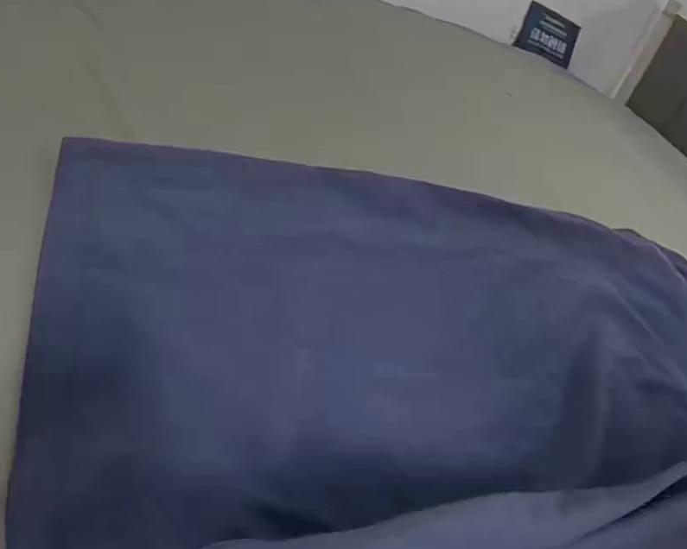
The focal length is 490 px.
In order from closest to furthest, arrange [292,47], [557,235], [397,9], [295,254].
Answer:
[295,254]
[557,235]
[292,47]
[397,9]

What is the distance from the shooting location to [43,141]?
245 millimetres

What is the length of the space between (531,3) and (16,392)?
122.9 centimetres

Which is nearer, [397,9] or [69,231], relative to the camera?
[69,231]

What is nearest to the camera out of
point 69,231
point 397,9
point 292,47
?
point 69,231

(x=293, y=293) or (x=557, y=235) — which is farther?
(x=557, y=235)

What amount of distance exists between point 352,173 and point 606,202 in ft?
1.21

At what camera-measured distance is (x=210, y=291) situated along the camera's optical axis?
0.674 ft

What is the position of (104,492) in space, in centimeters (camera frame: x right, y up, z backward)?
(-7.6, -7.0, -13.4)

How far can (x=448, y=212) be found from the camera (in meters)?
0.31

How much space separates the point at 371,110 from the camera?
0.42m

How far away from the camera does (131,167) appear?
0.785 ft

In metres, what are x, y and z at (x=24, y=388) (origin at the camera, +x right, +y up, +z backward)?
(-0.113, -0.039, -0.145)

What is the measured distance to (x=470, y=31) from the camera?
96.2 cm

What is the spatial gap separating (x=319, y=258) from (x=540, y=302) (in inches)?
5.60

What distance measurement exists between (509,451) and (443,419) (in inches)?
1.46

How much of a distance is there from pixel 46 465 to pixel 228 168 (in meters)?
0.18

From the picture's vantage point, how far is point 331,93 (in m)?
0.41

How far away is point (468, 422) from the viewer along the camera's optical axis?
0.21 metres

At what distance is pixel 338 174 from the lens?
288 mm

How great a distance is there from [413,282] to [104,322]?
15.5cm

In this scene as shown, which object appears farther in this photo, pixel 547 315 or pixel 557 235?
pixel 557 235

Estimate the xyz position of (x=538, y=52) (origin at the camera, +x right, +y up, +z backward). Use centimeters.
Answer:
(49.8, 54.0, -109.7)
